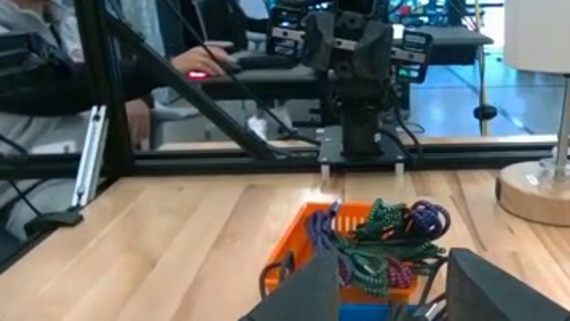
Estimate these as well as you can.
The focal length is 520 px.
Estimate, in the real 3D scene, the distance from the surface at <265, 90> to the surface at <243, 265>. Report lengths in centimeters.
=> Just about 85.4 centimeters.
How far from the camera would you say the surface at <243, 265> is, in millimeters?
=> I'd estimate 512 millimeters.
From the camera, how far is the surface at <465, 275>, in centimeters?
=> Roughly 8.8 centimeters from the viewpoint.
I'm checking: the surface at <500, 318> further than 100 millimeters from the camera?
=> Nope.
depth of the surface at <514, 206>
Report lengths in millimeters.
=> I'd estimate 571 millimeters.
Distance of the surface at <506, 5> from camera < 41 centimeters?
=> Nope.
